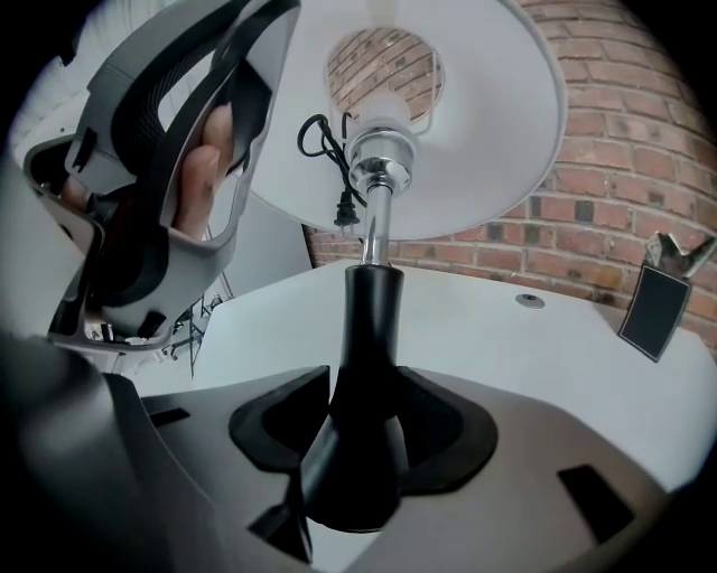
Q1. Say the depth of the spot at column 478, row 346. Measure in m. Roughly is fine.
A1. 0.19

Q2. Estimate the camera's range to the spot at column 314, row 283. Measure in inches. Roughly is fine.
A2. 22

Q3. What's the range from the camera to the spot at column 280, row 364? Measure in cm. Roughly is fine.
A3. 23

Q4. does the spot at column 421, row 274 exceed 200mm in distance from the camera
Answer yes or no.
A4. yes

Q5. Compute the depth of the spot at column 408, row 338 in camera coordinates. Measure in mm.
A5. 244

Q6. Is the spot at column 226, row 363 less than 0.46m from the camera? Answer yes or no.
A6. yes

